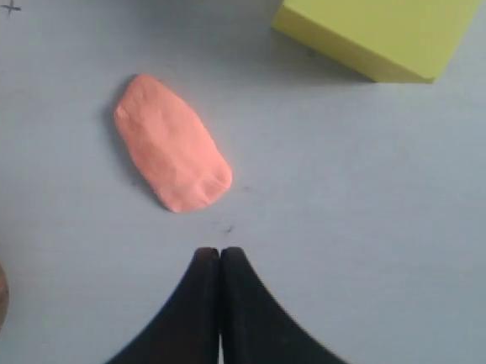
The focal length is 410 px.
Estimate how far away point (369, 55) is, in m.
0.159
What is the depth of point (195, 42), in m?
0.209
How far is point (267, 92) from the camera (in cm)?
21.2
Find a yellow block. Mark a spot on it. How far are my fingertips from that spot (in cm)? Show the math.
Where the fingertips would meet: at (221, 279), depth ≈ 12.0 cm
Yellow block: at (395, 29), depth ≈ 14.9 cm
Forward = object depth - fingertip depth = 14.9 - 12.0 = 2.9 cm
Right of the fingertips ≈ 6.3 cm
Down from the fingertips ≈ -8.2 cm
Distance = sqrt(forward^2 + right^2 + down^2) = sqrt(2.9^2 + 6.3^2 + (-8.2)^2) = 10.7 cm
